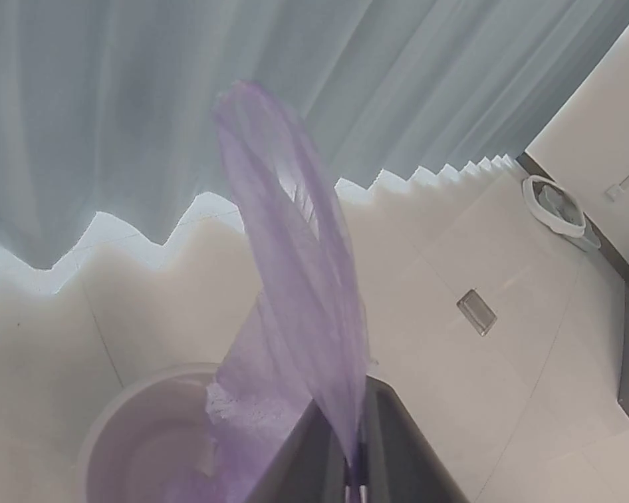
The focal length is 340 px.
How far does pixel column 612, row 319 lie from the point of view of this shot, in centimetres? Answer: Maybe 123.8 cm.
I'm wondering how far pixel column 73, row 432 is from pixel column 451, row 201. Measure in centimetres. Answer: 125.2 cm or so.
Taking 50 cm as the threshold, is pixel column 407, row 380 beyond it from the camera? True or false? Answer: true
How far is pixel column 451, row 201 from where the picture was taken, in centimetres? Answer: About 121.9 cm from the camera.
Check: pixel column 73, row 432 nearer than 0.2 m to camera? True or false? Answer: false
